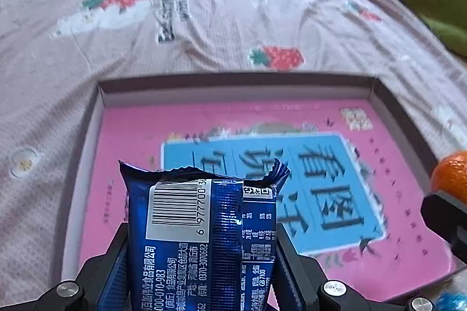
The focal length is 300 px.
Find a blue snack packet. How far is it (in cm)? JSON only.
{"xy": [202, 241], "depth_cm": 9.7}
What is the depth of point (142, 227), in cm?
9.9
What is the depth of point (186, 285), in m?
0.09
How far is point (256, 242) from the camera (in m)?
0.10
